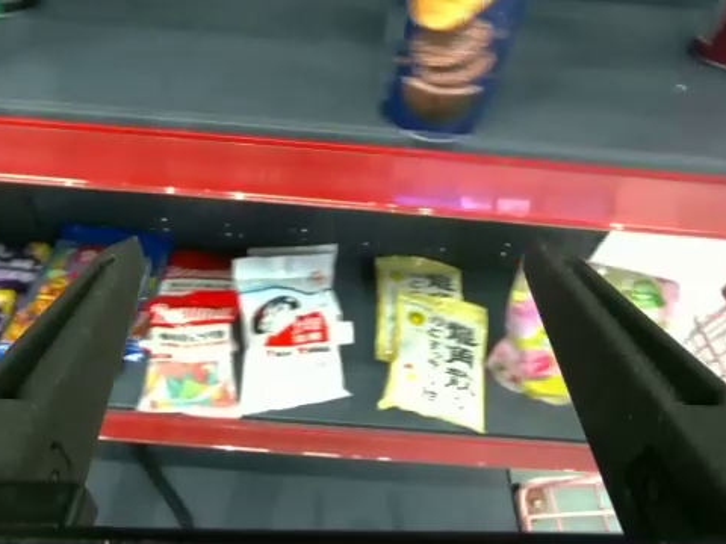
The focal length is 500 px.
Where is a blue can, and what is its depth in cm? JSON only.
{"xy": [446, 61], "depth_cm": 27.3}
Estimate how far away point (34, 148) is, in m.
0.314
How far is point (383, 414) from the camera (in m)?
0.635
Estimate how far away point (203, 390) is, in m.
0.630
